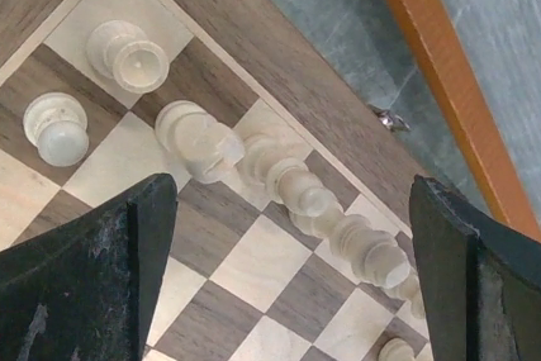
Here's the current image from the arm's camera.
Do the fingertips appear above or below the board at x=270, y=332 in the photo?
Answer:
Above
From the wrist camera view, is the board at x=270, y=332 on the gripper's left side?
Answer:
Yes
